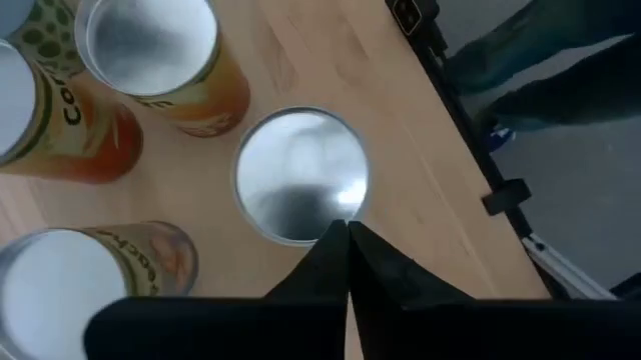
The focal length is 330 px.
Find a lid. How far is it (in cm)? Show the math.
Pixel: (145, 39)
Edges: (78, 48), (214, 48)
Size in the image = 214 - 78 = 136 px
Real size ≈ 6.5 cm
Distance = focal length · real size / size in the image = 330 · 6.5 / 136 = 15.8 cm
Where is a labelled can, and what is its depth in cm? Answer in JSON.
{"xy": [70, 134], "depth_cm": 17.9}
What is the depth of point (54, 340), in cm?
15.2
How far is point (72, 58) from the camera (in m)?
0.24
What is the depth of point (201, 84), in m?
0.17
